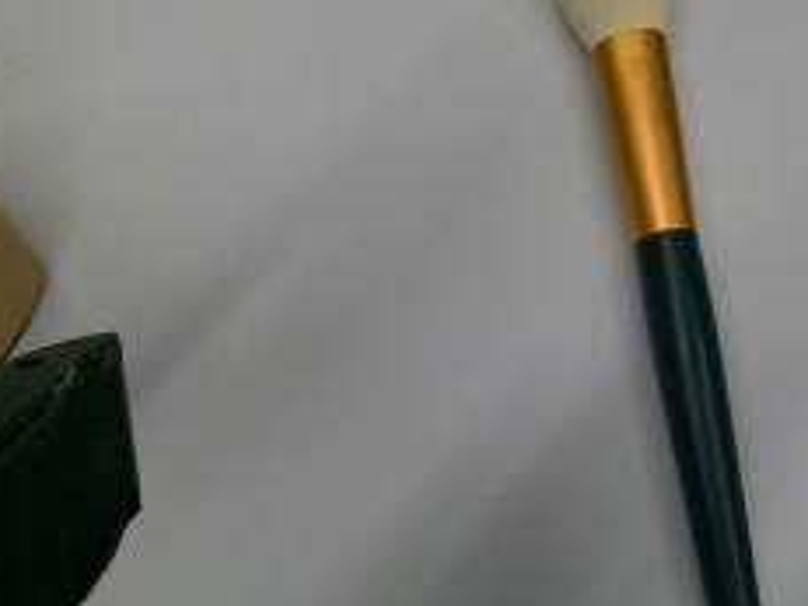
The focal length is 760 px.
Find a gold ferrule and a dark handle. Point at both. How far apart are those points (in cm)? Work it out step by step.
Gold ferrule: pixel (631, 54), depth: about 15.9 cm
Dark handle: pixel (669, 267), depth: about 14.8 cm
Difference across the image: about 4.6 cm
Depth difference = 15.9 - 14.8 = 1.1 cm
Distance = sqrt(difference across the image^2 + depth difference^2) = sqrt(4.6^2 + 1.1^2) = 4.7 cm
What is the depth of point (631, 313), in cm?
15.8
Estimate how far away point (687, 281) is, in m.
0.147
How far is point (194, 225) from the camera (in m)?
0.170
